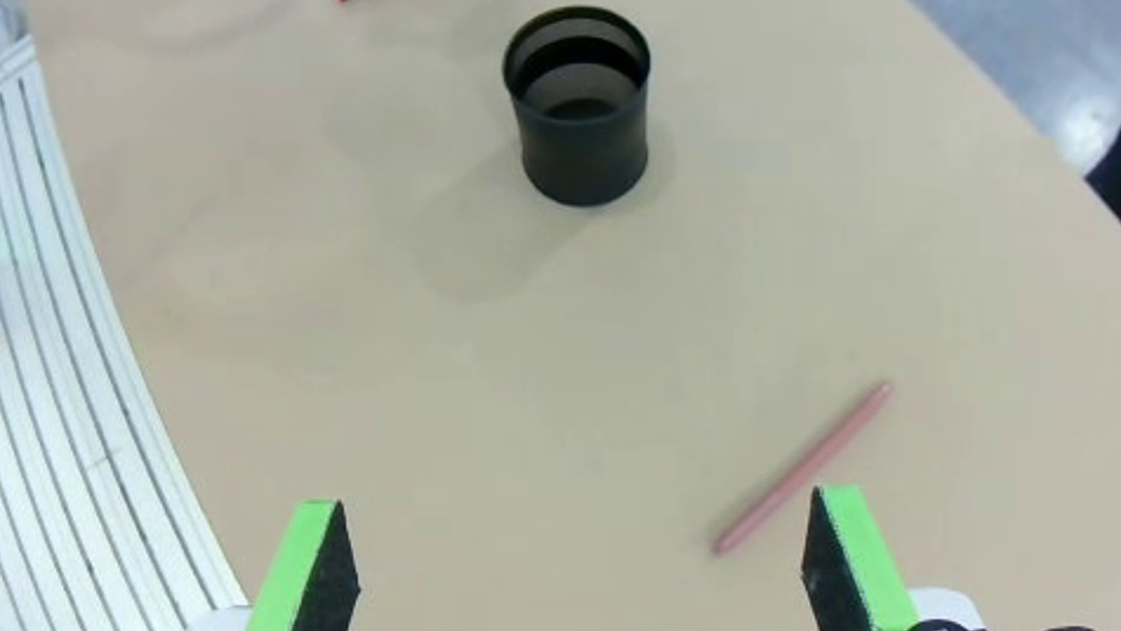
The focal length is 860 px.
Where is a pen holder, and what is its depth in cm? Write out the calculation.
Location: (578, 62)
Edges: (576, 8), (576, 206)
Size in pixels = 206 - 8 = 198 px
True size ≈ 12.2 cm
Depth = focal length * true size / size in pixels = 860 * 12.2 / 198 = 53.0 cm
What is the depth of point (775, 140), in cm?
54.8
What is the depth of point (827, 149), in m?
0.54
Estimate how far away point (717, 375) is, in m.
0.49
